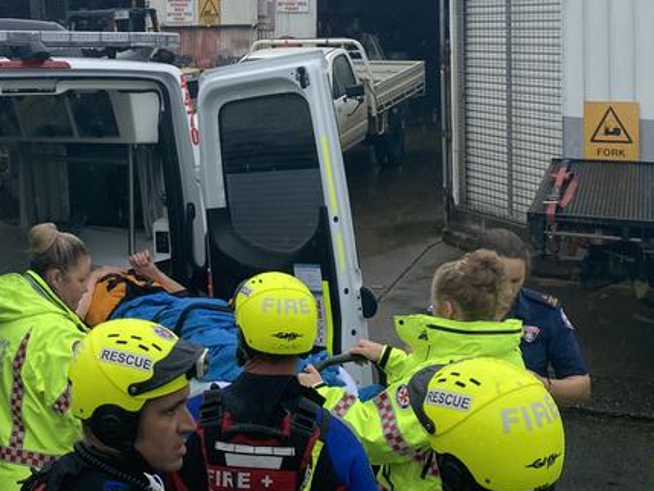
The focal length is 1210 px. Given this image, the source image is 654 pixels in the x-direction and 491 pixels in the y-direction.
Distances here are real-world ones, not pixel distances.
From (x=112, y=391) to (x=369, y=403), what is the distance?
1.12 m

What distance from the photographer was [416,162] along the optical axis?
1881 centimetres

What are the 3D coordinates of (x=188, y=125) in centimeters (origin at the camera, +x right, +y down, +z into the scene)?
(-60, -51, 518)

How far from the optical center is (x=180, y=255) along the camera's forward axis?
17.6 ft

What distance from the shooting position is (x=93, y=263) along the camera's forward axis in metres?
5.71

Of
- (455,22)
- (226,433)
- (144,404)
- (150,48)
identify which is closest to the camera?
(144,404)

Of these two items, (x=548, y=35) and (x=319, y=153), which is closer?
(x=319, y=153)

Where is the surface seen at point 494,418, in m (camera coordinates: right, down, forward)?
(0.30, 0.31, 2.17)

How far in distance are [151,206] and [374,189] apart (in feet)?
36.1

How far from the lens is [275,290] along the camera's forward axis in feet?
10.4

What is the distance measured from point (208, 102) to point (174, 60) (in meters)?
0.54

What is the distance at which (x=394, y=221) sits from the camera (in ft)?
46.9

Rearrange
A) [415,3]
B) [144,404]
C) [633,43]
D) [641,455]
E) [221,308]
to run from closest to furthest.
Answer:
[144,404], [221,308], [641,455], [633,43], [415,3]

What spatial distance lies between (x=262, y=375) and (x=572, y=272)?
18.0 feet

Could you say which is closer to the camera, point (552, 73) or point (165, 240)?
point (165, 240)

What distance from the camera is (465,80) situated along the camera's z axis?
1144 cm

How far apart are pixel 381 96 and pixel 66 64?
12.1 metres

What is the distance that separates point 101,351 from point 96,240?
11.2 ft

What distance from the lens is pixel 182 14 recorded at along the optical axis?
20041mm

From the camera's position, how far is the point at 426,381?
2.54 meters

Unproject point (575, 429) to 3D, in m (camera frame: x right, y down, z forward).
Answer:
(1.50, 1.11, 7.29)

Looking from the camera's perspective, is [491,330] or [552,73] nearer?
[491,330]

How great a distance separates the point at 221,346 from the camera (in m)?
4.10
